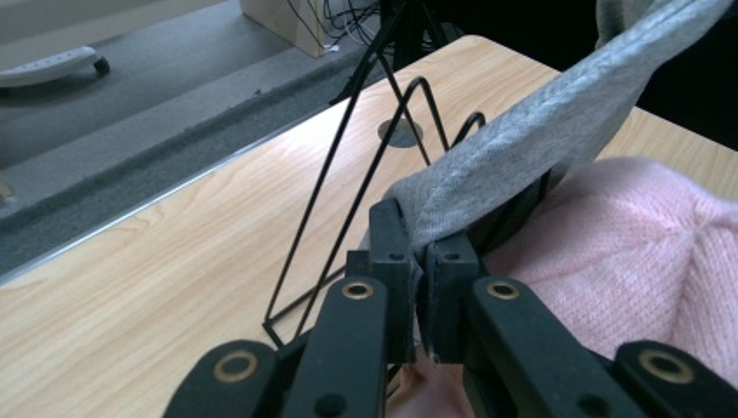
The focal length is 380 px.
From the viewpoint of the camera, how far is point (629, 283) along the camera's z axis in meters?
0.10

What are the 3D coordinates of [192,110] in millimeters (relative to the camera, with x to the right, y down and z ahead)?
(-628, -349, 1332)

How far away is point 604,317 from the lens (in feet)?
0.33

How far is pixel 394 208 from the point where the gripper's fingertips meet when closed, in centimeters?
0.8

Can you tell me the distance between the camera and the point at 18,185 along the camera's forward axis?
110.1 centimetres

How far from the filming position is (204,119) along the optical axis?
51.49 inches

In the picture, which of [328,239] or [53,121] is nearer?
[328,239]

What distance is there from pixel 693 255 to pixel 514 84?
42.7 cm

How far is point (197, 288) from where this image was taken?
29.1 centimetres

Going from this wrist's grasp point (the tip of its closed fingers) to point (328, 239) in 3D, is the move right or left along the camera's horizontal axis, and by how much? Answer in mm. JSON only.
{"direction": "left", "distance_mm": 45}

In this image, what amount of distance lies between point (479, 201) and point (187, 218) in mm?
304

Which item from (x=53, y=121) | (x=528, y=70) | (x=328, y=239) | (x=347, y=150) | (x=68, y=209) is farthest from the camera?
(x=53, y=121)

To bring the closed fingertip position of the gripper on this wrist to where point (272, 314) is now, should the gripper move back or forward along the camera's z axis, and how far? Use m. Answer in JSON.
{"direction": "forward", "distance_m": 0.165}

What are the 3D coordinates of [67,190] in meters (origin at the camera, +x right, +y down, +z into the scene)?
(-0.886, -0.054, 1.095)

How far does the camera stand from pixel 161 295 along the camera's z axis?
28.6 cm

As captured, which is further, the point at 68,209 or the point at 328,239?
the point at 68,209

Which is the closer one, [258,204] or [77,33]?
[258,204]

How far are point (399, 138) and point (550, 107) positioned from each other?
32.8 centimetres

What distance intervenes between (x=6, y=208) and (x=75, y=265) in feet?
3.54

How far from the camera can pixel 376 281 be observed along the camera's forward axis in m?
0.07

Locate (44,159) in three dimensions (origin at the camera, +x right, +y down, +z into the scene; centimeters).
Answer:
(-101.6, -15.6, 116.9)

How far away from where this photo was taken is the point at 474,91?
46.4 centimetres

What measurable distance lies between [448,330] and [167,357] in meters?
0.25

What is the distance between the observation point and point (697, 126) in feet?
3.57

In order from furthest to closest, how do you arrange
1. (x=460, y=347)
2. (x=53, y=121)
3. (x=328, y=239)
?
1. (x=53, y=121)
2. (x=328, y=239)
3. (x=460, y=347)

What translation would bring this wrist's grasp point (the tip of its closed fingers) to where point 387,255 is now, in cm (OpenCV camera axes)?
(-0.6, 0.3, -3.1)

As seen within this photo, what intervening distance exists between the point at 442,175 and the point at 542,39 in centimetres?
144.1
